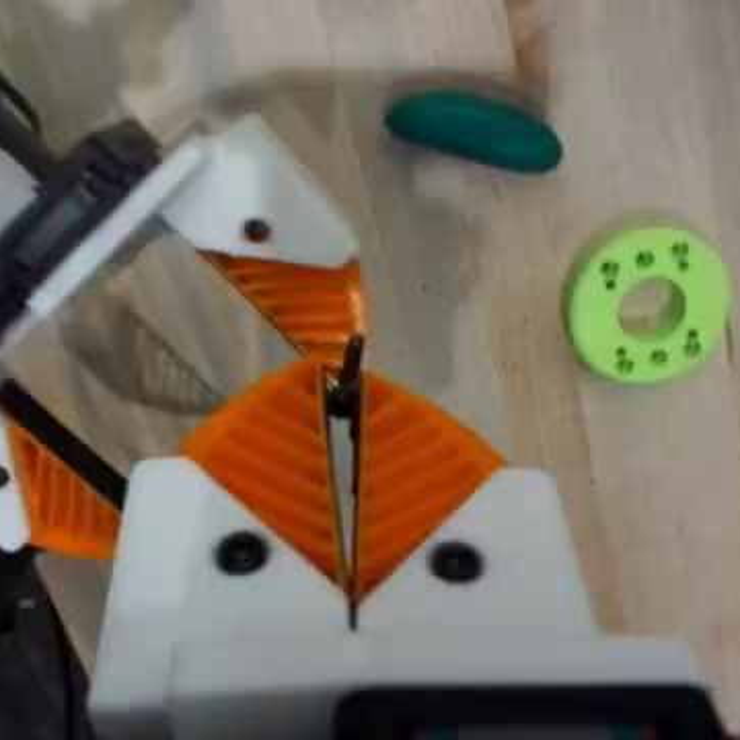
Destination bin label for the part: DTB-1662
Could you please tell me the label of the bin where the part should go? The part should go in the bin labelled DTB-1662.
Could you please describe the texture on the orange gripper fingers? The orange fingers have a ribbed texture with parallel ridges.
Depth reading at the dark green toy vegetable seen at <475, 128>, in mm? 367
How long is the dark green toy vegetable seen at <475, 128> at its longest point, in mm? 91
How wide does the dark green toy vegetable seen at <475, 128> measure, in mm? 31
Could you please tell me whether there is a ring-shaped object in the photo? Yes, there is a ring-shaped object on the right side.
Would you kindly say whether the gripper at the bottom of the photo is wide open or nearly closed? The gripper is nearly closed, with its two fingers almost together.
